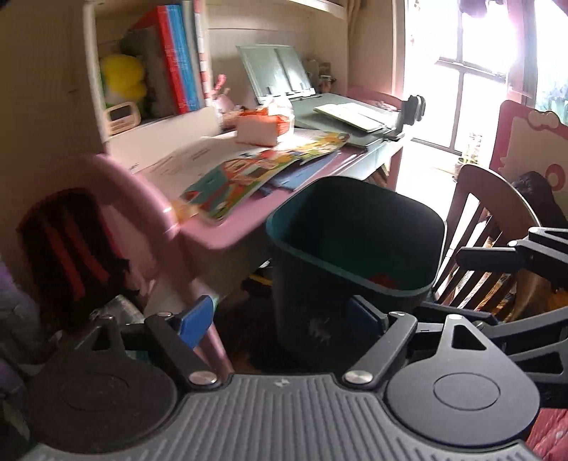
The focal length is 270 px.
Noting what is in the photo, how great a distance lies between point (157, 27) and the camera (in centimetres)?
40.5

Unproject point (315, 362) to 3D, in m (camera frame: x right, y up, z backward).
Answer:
(0.059, -0.215, -0.415)

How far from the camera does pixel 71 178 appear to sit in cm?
55.2

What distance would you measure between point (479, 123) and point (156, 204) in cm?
296.5

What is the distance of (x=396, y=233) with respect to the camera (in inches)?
17.31

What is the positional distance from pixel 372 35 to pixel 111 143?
4.001ft

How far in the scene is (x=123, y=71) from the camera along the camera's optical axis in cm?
44.0

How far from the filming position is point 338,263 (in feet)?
1.731

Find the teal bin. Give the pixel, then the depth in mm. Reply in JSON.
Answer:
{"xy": [355, 248], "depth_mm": 499}

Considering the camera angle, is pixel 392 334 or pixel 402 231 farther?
pixel 402 231

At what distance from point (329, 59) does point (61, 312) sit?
1462 mm

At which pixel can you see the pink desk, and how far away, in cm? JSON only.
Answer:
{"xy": [227, 234], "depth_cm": 33.2}

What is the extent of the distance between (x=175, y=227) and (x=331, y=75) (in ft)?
3.782

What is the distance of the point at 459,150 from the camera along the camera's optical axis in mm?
2283

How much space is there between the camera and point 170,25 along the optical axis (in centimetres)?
41.4

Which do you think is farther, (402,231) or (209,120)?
(209,120)

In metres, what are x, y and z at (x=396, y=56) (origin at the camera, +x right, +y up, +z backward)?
(0.568, 0.873, -1.000)

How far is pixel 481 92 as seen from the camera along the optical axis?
180.3cm

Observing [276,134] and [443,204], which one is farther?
[443,204]
